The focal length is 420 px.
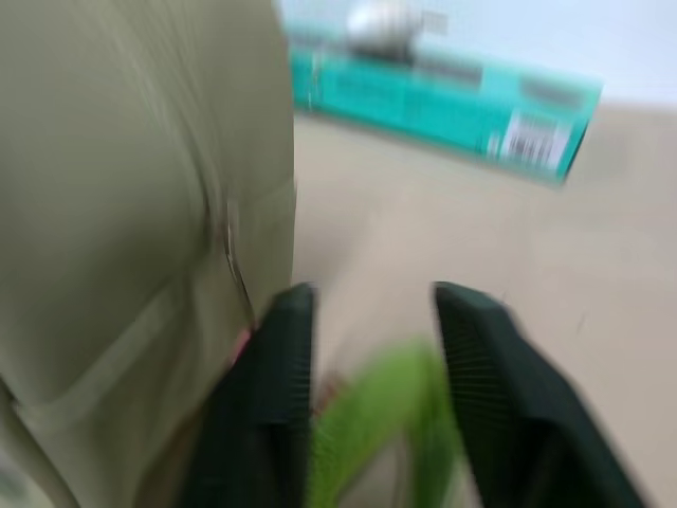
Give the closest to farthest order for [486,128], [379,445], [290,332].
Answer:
[290,332] < [379,445] < [486,128]

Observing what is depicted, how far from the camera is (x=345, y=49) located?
15.92 inches

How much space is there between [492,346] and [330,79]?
0.354 metres

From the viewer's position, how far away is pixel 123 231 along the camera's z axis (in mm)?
81

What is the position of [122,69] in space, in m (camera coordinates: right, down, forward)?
(-0.040, -0.035, 0.078)

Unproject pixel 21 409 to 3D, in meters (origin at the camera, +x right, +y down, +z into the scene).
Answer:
(-0.057, 0.028, 0.076)

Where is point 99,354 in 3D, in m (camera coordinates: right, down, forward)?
(-0.047, 0.020, 0.083)

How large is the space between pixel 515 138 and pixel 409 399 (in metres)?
0.254

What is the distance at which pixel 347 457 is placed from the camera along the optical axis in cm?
13.5

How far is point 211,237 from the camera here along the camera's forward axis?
10.4cm

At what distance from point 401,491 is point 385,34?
1.335 feet

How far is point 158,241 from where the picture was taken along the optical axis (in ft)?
0.290

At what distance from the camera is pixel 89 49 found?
7.6cm

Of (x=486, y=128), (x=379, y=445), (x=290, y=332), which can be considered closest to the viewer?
(x=290, y=332)

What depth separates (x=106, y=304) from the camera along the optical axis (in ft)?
0.269

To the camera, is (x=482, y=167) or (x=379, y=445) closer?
(x=379, y=445)

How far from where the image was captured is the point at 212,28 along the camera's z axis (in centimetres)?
9.6

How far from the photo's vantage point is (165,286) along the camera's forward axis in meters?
0.095

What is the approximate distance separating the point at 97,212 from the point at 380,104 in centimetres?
32.5

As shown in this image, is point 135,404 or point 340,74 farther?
point 340,74

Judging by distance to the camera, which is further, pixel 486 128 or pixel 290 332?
pixel 486 128

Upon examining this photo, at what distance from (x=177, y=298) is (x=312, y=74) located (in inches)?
13.18

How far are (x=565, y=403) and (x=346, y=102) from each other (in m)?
0.357
